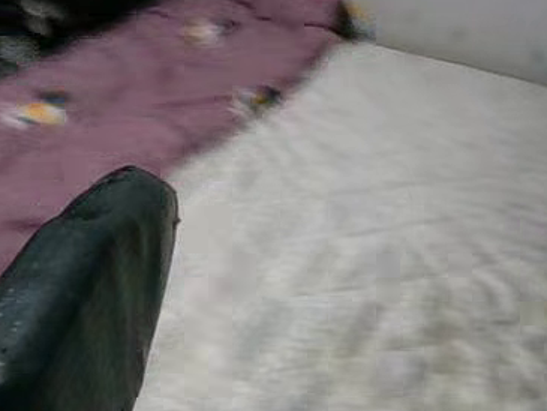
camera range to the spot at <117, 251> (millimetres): 76
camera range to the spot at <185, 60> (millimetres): 1140
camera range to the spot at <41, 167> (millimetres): 821
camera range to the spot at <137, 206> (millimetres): 84
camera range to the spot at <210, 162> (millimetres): 893
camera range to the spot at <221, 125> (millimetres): 966
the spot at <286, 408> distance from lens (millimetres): 549
